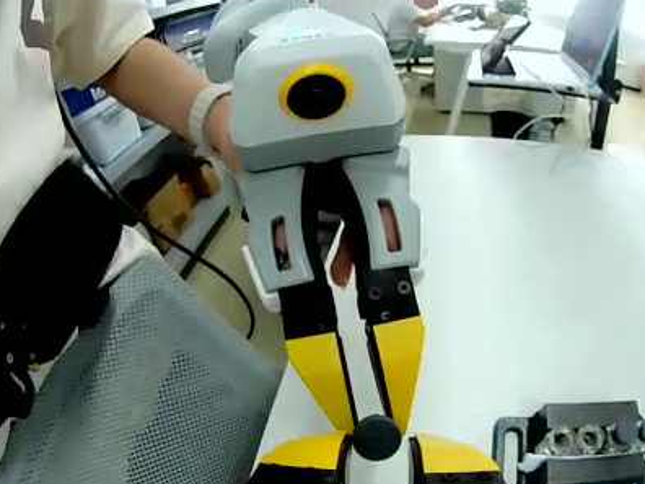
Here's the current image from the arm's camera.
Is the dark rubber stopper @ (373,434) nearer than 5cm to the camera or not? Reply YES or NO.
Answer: NO
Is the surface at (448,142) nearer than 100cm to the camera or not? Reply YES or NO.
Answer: YES
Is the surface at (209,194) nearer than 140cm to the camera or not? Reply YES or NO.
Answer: NO
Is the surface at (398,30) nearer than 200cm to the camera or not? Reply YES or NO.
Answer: NO
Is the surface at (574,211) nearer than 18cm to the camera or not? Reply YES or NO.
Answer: NO
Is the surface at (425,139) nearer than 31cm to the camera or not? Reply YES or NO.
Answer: NO
